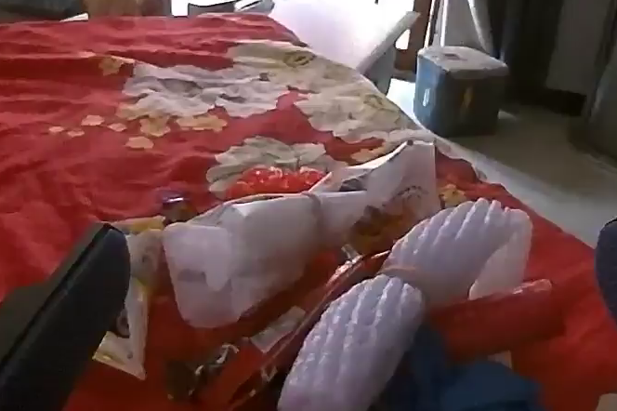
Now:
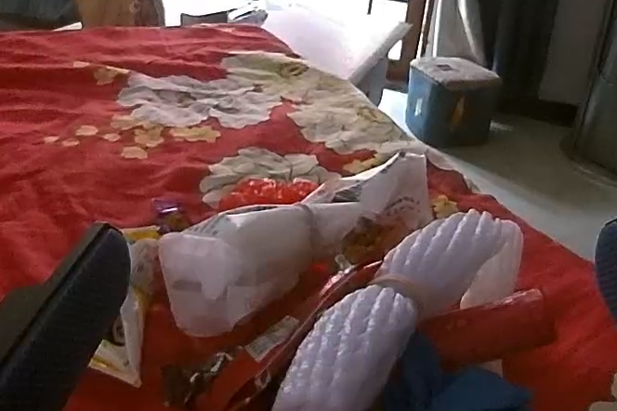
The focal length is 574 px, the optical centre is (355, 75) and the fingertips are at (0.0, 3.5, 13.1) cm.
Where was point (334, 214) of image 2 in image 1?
[342, 203]
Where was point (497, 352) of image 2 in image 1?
[506, 344]
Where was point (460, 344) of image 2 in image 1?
[468, 336]
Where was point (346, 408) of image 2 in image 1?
[352, 402]
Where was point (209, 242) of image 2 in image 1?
[214, 232]
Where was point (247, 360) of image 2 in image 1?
[253, 352]
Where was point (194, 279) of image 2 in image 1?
[198, 270]
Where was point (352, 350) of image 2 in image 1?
[359, 342]
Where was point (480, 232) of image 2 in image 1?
[489, 221]
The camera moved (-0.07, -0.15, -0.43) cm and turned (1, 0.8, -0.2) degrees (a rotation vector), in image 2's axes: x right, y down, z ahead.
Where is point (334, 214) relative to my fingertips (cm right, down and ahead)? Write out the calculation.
In image 1: (342, 203)
Lens distortion: small
Without the rotation = (342, 203) rotated by (-1, -0.8, 0.2) degrees = (333, 214)
Shift in x = 333 - 334 = -1 px, too small to triangulate
Depth by eye ≈ 29.8 cm
Right of the camera ≈ -1.1 cm
Down from the camera ≈ 7.4 cm
Offset = (right, down, depth) - fingertips = (-1.1, 7.4, 29.8) - (0.0, 3.5, 13.1) = (-1.1, 3.9, 16.7) cm
Between the fingers? no
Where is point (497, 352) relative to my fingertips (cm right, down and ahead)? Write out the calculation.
In image 1: (506, 344)
Lens distortion: too large to triangulate
Depth by eye ≈ 24.3 cm
Right of the camera ≈ 6.7 cm
Down from the camera ≈ 13.1 cm
Offset = (right, down, depth) - fingertips = (6.7, 13.1, 24.3) - (0.0, 3.5, 13.1) = (6.7, 9.6, 11.2) cm
Between the fingers? no
